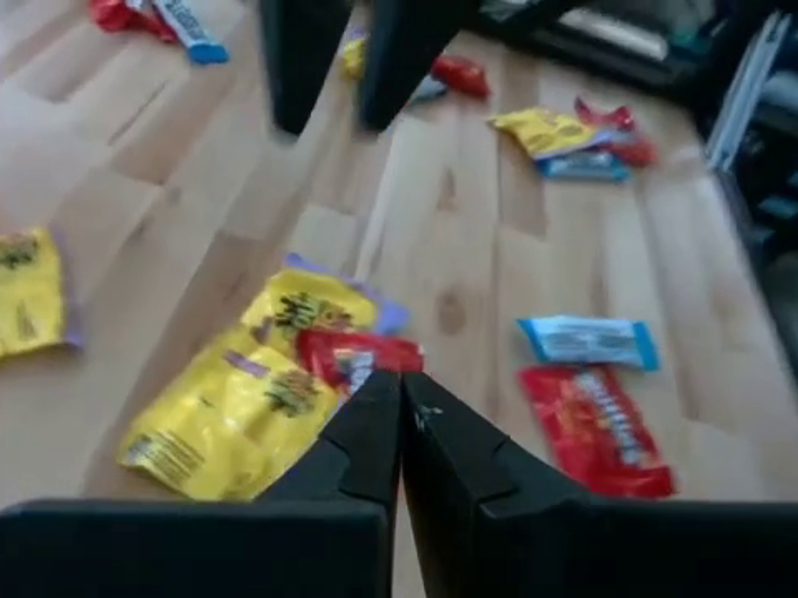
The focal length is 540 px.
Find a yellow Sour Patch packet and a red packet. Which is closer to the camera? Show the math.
Yellow Sour Patch packet: at (226, 431), depth ≈ 23.6 cm
Red packet: at (604, 446), depth ≈ 29.0 cm
Compare the depths: 23.6 < 29.0
Closer to the camera: yellow Sour Patch packet
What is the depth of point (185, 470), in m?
0.224
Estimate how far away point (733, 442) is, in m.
0.328
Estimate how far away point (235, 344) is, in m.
0.272
